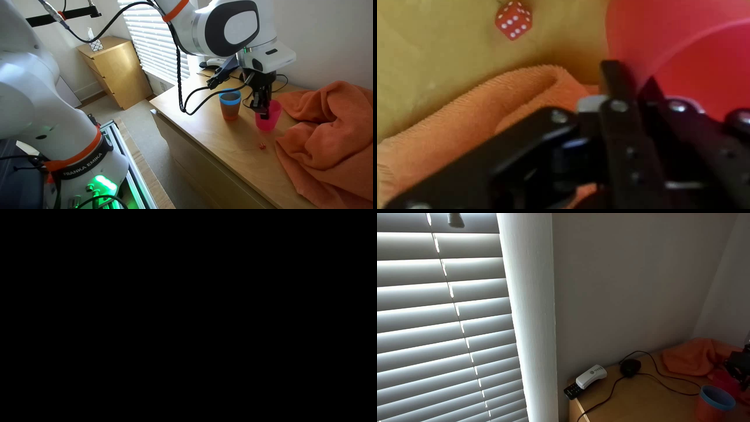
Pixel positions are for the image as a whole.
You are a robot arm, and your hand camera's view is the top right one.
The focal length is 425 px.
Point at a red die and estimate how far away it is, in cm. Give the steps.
Location: (513, 19)
Opposite edges: (501, 32), (527, 6)
Apparent span = √((527 - 501)² + (32 - 6)²) = 37 px
Real span ≈ 2.0 cm
Distance = focal length × real span / apparent span = 425 × 2.0 / 37 = 23.0 cm
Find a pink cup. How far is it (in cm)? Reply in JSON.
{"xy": [682, 2], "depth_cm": 16.2}
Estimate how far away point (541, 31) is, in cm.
25.0
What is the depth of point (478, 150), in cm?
10.5
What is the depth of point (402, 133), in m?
0.285
